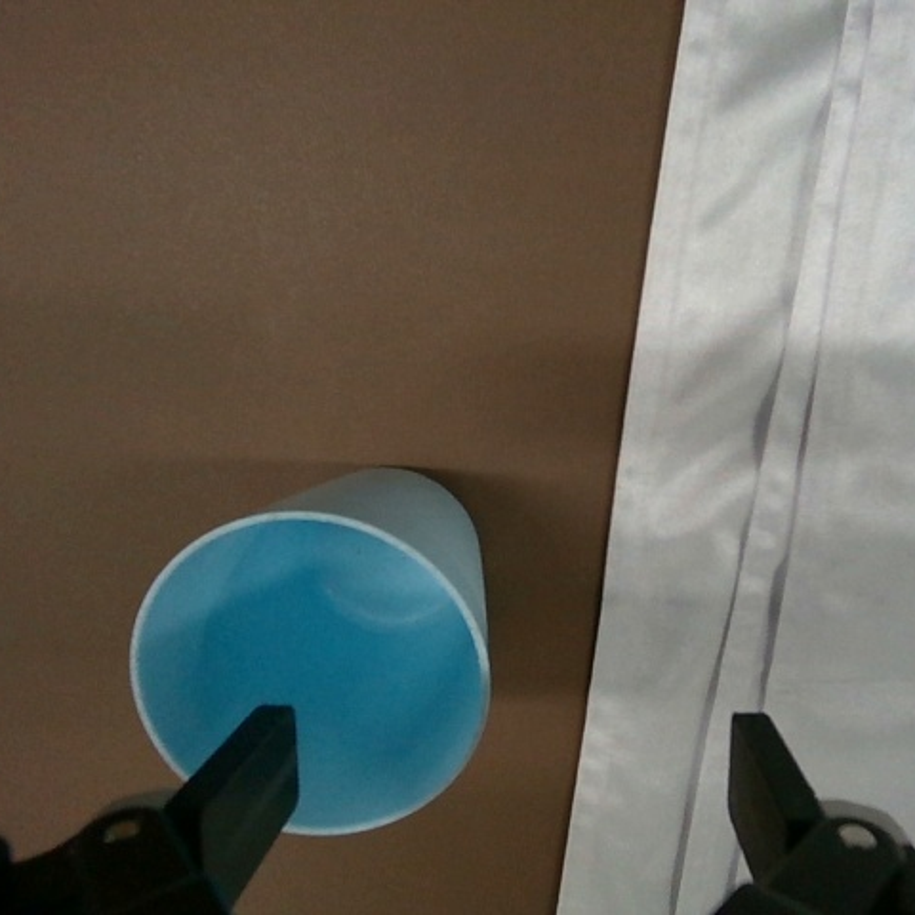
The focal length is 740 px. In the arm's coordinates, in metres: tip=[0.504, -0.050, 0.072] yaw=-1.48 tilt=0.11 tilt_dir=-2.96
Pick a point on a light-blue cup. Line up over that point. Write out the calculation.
Light-blue cup: pixel (332, 605)
Where the gripper would land: (526, 608)
Offset right in the picture ~ -0.062 m
Offset up in the picture ~ 0.004 m
Picture right, in the arm's axes = (cos(yaw), sin(yaw)) = (cos(-1.48), sin(-1.48)) = (0.091, -0.996)
Picture up, in the arm's axes = (-sin(yaw), cos(yaw)) = (0.996, 0.091)
Move = offset right * picture right + offset up * picture up = -0.062 * (0.091, -0.996) + 0.004 * (0.996, 0.091) = (-0.002, 0.062) m
Target = tip + move = (0.504, -0.050) + (-0.002, 0.062) = (0.502, 0.012) m
Length of the move = sqrt((-0.002)**2 + 0.062**2) = 0.062 m
Lined up before the move (within 0.02 m)? 0.062 >= 0.02, so no
